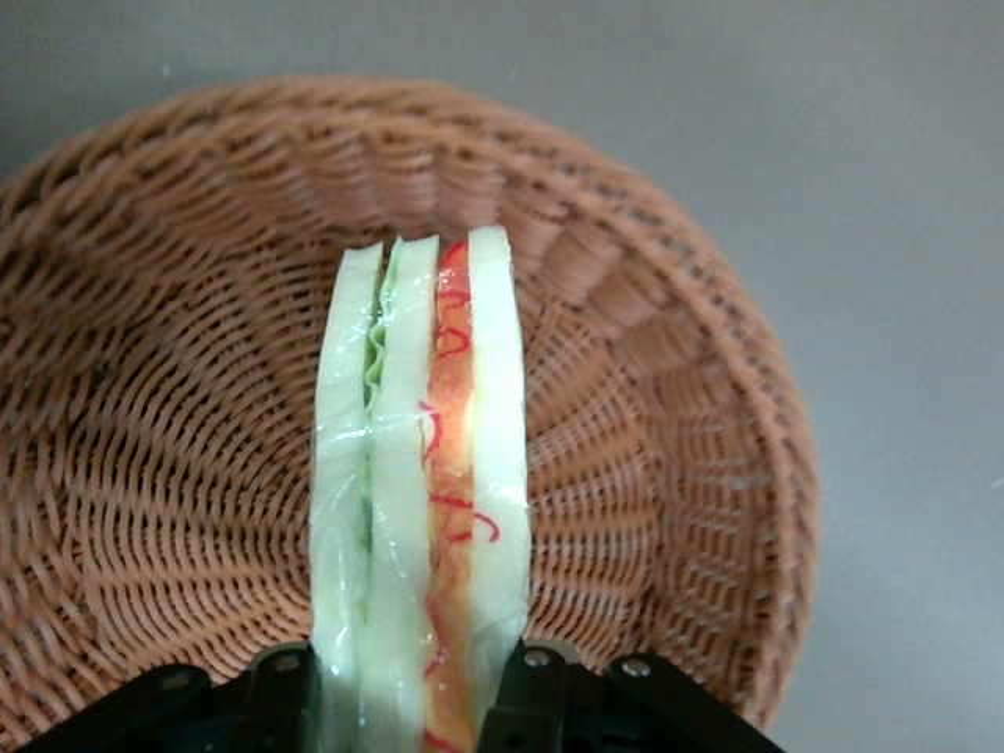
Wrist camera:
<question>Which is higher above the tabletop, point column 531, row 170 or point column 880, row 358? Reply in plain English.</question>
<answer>Point column 531, row 170 is higher.</answer>
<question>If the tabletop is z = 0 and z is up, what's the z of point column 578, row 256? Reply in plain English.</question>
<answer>Its height is 3.8 centimeters.</answer>
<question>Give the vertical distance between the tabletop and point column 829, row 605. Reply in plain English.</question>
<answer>It's 0.0 centimeters up.</answer>
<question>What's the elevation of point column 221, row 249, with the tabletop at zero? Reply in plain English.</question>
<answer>It's 1.9 centimeters up.</answer>
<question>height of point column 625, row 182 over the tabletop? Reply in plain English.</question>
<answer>It's 5.7 centimeters up.</answer>
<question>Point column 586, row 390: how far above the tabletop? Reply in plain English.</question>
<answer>It's 1.6 centimeters up.</answer>
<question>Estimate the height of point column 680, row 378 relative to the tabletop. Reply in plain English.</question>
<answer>Its height is 3.6 centimeters.</answer>
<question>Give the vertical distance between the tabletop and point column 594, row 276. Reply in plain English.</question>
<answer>Its height is 3.5 centimeters.</answer>
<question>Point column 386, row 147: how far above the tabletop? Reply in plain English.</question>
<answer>It's 5.1 centimeters up.</answer>
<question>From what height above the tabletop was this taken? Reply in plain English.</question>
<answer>It's 22.9 centimeters up.</answer>
